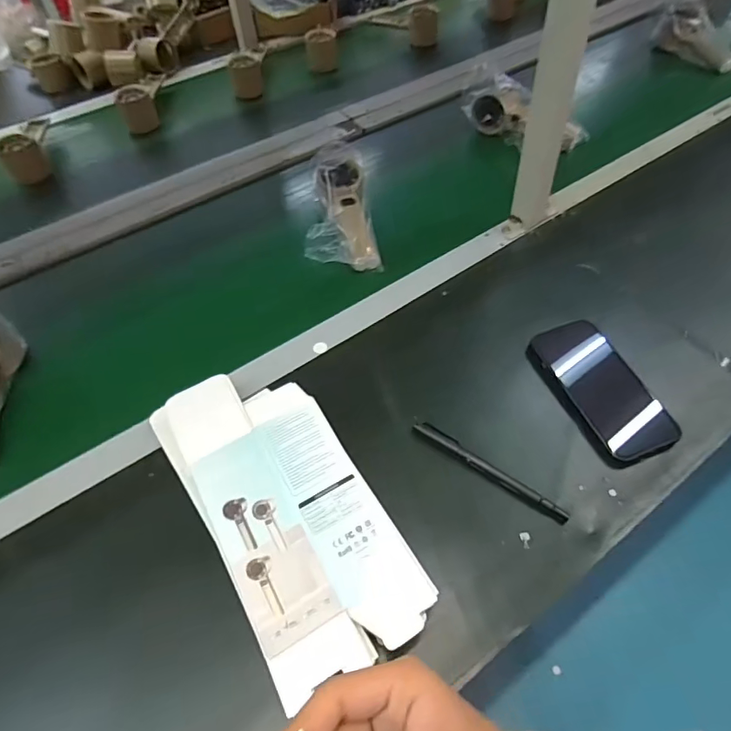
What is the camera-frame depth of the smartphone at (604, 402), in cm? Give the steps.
Opposite edges: (553, 328), (652, 456)
Real span across the view ≈ 15.5 cm
Span in pixels = √((652 − 553)² + (456 − 328)²) = 162 px
Focal length ≈ 490 px
Depth = focal length × real span / span in pixels = 490 × 15.5 / 162 = 46.9 cm
